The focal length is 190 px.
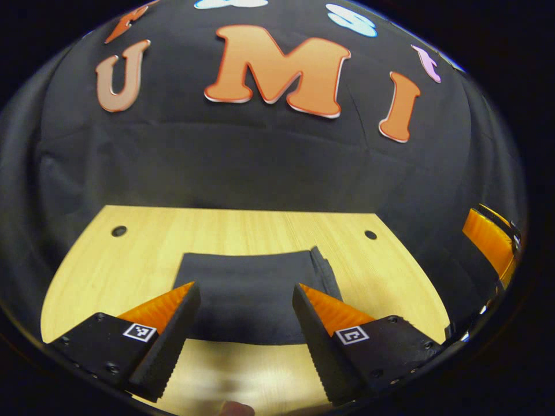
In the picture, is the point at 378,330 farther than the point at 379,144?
No

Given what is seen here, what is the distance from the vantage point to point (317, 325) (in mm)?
86

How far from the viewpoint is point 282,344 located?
241 mm

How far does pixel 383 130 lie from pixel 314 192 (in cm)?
30.8

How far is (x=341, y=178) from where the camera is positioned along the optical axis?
52.8 cm

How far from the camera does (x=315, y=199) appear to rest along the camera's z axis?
1.927ft

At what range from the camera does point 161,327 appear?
0.219 feet

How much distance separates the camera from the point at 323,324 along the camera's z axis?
0.086m

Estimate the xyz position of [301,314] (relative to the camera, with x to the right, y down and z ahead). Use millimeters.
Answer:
(22, 92, 120)

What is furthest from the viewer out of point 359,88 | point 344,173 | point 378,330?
point 344,173

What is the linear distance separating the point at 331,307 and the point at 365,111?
1.665 feet

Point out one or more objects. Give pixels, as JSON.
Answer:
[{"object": "black cloth wall", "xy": [249, 167]}, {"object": "jeans", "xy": [249, 294]}]

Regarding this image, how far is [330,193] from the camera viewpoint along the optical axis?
1.866 feet

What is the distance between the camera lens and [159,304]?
0.091m

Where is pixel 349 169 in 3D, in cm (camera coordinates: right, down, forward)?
(21.4, -12.8, 50.4)

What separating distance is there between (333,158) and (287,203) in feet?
0.723

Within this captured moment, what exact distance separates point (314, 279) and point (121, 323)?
38.1cm
